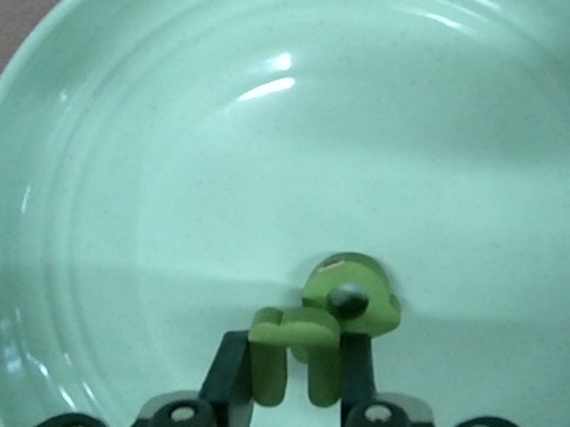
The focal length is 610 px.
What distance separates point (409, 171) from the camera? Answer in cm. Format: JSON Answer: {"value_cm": 16.2}
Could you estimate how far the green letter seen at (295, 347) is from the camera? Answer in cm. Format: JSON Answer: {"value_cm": 15.8}
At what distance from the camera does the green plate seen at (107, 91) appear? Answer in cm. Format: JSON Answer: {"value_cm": 16.6}
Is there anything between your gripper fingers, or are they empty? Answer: There is a green, letter-like piece between them.
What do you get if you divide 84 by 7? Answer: 84 divided by 7 is 12.
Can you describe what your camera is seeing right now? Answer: I'm looking down at a shiny, round, pale green dish that fills most of the view. Near the bottom, two green pieces shaped like letters are by my dark gripper fingers, one of them between the fingertips. A bit of brownish surface shows in the top left corner.
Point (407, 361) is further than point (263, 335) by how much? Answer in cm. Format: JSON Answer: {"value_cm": 2.4}
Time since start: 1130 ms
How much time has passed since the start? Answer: 1130 ms
